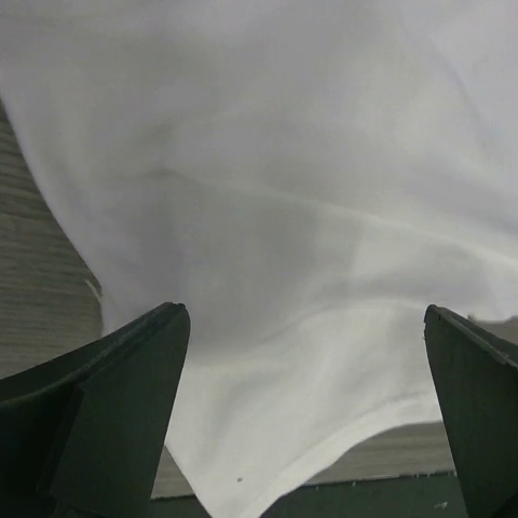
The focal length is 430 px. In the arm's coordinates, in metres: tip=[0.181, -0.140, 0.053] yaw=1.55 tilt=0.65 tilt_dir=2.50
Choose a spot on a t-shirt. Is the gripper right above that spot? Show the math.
T-shirt: at (308, 172)
Spot straight below the gripper: (266, 271)
Gap right in the image ≈ 0.019 m
Gap up in the image ≈ 0.041 m
Image right, in the arm's axes = (cos(yaw), sin(yaw)) = (cos(1.55), sin(1.55)) = (0.021, 1.000)
Image up, in the arm's axes = (-sin(yaw), cos(yaw)) = (-1.000, 0.021)
Move = gap right × image right + gap up × image up = 0.019 × (0.021, 1.000) + 0.041 × (-1.000, 0.021) = (-0.041, 0.020) m
New position = tip + move = (0.181, -0.140) + (-0.041, 0.020) = (0.140, -0.120) m
Distance to move = √((-0.041)² + 0.020²) = 0.046 m
Lined up (within 0.02 m)? 0.046 ≥ 0.02, so no
